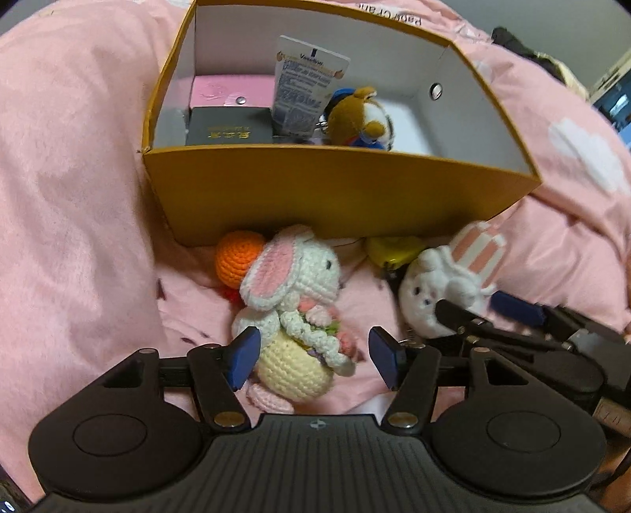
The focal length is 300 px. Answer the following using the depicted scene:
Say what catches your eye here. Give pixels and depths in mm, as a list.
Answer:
- orange cardboard box (338, 190): 172 mm
- printed card (230, 126): 220 mm
- crocheted white bunny (296, 299): 171 mm
- orange crocheted ball (237, 257): 183 mm
- brown plush toy (361, 114): 218 mm
- pink case (232, 89): 254 mm

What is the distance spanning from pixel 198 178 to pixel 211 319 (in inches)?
3.98

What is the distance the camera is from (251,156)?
13.0 cm

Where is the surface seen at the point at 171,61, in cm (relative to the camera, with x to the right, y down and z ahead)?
(-9.3, -12.7, 13.6)

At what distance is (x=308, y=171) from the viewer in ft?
0.490

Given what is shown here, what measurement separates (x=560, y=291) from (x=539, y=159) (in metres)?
0.165

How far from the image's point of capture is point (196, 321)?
0.184 m

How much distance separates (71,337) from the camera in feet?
0.264

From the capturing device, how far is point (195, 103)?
0.232 metres

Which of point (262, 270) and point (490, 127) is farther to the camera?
point (490, 127)

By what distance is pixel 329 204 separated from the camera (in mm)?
187

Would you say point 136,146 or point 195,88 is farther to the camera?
point 195,88

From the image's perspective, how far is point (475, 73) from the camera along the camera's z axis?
0.783 ft

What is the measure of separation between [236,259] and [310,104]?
0.140m

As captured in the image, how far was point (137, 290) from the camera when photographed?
12.5 cm

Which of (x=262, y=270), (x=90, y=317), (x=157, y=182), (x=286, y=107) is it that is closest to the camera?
(x=90, y=317)

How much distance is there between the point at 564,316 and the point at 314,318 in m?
0.197

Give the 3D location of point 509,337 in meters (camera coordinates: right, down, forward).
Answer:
(0.111, 0.044, 0.139)
